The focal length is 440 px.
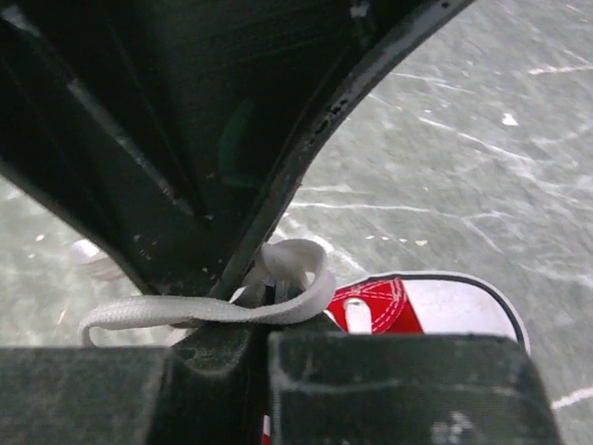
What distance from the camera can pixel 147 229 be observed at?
0.280 ft

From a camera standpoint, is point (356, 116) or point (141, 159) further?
point (356, 116)

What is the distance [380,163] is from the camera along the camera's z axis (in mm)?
281

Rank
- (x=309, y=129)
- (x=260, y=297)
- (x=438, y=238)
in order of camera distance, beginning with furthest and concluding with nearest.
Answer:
1. (x=438, y=238)
2. (x=260, y=297)
3. (x=309, y=129)

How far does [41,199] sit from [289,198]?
4.3 cm

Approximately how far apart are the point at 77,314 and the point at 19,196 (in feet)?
0.27

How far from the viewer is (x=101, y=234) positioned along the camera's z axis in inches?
3.36

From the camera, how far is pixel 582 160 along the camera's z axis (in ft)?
0.99

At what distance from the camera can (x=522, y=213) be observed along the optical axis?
27.3 centimetres

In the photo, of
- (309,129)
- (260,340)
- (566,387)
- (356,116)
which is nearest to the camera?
(309,129)

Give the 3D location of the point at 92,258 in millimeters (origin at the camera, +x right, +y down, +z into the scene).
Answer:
(-102, 18, 216)

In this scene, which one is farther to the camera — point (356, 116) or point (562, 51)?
point (562, 51)

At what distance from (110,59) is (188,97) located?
0.039 feet

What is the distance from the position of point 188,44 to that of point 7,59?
0.03 metres

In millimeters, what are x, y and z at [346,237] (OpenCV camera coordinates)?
(28, 8, 249)

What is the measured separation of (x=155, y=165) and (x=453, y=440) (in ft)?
0.19

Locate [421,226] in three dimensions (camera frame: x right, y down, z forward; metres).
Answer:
(0.074, 0.002, 0.259)

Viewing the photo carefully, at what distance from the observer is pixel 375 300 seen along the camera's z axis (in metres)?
0.18

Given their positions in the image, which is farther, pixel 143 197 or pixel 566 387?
pixel 566 387

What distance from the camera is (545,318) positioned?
236 millimetres

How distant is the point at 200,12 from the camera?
5.7cm

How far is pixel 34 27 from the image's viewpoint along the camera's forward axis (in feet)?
0.17
